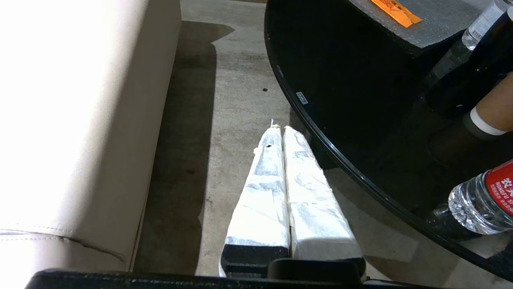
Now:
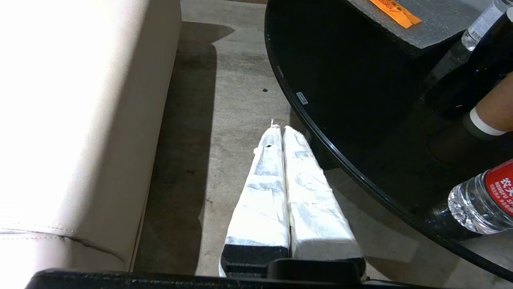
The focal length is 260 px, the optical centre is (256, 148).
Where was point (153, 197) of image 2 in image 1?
[153, 197]
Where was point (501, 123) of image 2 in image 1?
[501, 122]
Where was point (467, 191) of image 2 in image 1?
[467, 191]
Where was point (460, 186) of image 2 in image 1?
[460, 186]
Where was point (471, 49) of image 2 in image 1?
[471, 48]
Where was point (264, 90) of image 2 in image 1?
[264, 89]
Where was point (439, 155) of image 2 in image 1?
[439, 154]
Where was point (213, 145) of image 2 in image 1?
[213, 145]
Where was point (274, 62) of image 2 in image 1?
[274, 62]
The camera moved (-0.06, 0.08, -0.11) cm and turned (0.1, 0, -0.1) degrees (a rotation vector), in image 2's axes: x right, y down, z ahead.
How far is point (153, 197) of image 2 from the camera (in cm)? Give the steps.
In image 1: (153, 197)
Lens distortion: small
Without the rotation = (153, 197) rotated by (-0.1, 0, 0.1) degrees = (153, 197)
Parallax in x = 153 - 153 = 0 px, too small to triangulate
Depth by eye ≈ 73.7 cm
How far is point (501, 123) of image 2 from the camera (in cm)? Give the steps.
In image 1: (501, 122)
Lens distortion: small
Without the rotation = (501, 122) rotated by (-0.1, 0, 0.1) degrees = (501, 123)
Parallax in x = 501 - 501 = 0 px, too small to triangulate
Depth by eye ≈ 38.7 cm
